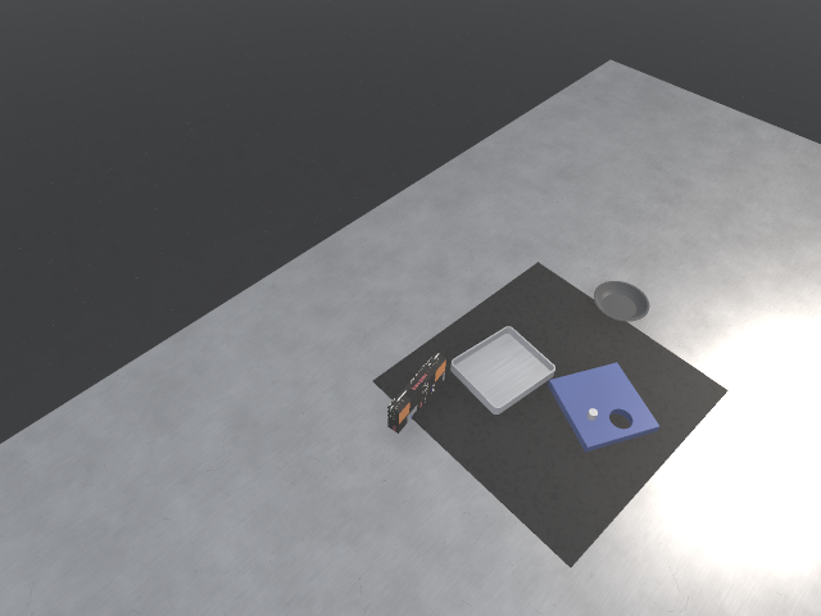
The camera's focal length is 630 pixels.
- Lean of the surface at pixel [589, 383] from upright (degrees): 90
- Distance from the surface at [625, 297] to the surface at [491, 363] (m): 0.24
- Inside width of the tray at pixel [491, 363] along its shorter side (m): 0.09
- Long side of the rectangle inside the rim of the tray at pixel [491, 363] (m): 0.10
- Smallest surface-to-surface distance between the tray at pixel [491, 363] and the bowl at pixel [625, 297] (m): 0.12
